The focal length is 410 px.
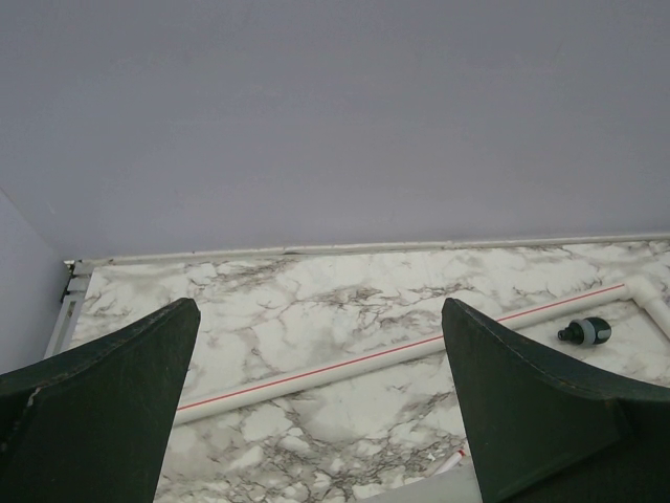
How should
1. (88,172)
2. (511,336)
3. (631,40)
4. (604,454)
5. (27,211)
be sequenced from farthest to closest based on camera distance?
(27,211), (88,172), (631,40), (511,336), (604,454)

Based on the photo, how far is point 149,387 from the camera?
111 mm

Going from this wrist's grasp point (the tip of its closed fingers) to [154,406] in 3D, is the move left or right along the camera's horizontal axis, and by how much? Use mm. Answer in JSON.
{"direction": "left", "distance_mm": 45}

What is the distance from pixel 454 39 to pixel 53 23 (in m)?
0.382

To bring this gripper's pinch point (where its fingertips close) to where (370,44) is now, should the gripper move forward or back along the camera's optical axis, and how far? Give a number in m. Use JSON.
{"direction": "forward", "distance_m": 0.262}

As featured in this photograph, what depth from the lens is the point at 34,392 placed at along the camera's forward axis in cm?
7.0

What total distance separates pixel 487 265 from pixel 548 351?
0.591m

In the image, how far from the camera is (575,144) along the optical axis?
54.1 cm

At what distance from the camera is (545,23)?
40.6cm

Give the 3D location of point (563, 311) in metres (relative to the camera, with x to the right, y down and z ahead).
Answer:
(0.335, 0.082, 0.605)

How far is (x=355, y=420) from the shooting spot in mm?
503

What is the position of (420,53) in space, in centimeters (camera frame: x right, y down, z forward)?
(8.5, -21.0, 42.3)

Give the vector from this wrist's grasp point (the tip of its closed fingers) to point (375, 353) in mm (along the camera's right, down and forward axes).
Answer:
(56, 111, 403)

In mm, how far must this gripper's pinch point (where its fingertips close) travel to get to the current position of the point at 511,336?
68

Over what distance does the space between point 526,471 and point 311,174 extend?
0.494 meters

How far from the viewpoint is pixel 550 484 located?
0.076 meters

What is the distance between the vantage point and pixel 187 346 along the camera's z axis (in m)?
0.141

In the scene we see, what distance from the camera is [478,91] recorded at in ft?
1.522

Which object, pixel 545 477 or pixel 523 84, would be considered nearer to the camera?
pixel 545 477

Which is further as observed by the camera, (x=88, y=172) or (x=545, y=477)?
(x=88, y=172)

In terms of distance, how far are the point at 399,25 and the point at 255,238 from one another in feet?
1.200

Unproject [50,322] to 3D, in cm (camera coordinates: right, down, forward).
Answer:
(-42.5, 9.7, 60.0)

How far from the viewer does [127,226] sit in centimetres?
59.6

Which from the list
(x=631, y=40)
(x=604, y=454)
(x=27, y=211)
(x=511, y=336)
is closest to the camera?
(x=604, y=454)

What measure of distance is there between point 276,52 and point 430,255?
15.20 inches

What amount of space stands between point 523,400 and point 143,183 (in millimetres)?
556

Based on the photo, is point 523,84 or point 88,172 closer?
point 523,84
